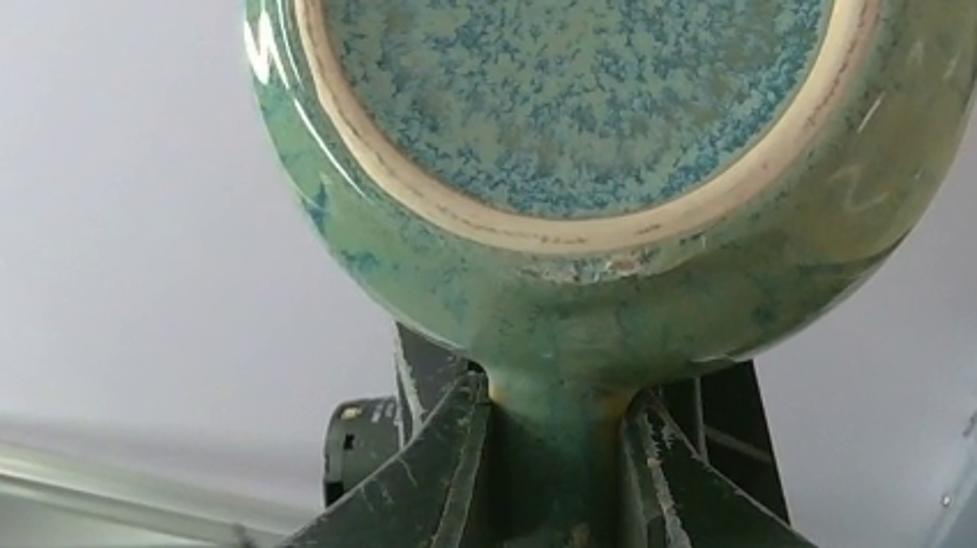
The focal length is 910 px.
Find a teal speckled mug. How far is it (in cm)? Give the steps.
Position in the image: (614, 17)
Edge pixels: (279, 158), (950, 158)
Apparent size = 950 - 279 = 671 px
True size ≈ 8.1 cm
Depth = focal length * true size / apparent size = 910 * 8.1 / 671 = 11.0 cm
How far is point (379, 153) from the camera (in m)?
0.105
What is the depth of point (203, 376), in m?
0.665
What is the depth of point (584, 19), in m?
0.103
